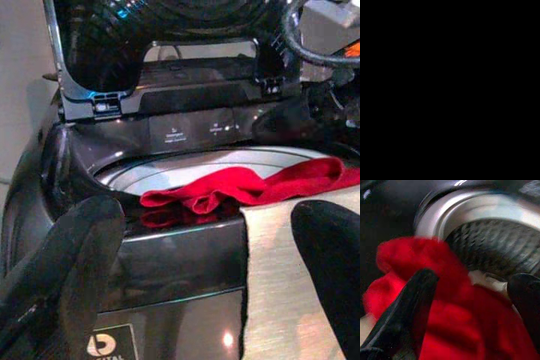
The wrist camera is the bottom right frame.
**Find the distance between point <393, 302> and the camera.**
Approximately 6.7 cm.

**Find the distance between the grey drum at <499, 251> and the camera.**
Approximately 51.6 cm.

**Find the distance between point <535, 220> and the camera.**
Approximately 32.3 cm.

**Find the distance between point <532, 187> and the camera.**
Approximately 25.9 cm.

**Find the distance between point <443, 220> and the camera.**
Approximately 37.2 cm.

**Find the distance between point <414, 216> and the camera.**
Approximately 31.4 cm.

